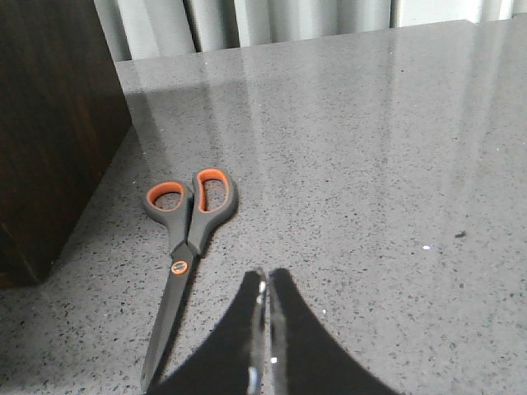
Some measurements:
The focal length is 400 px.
From where this photo was taken, how far away is the scissors near (x=191, y=224) in cm? No need to be exact. Tell me briefly.
Answer:
Roughly 30 centimetres from the viewpoint.
How far apart sideways are the gripper tips and the scissors near (x=191, y=224), and in what direction in cm? No need to be exact. Tell me briefly.
Answer:
5 centimetres to the left.
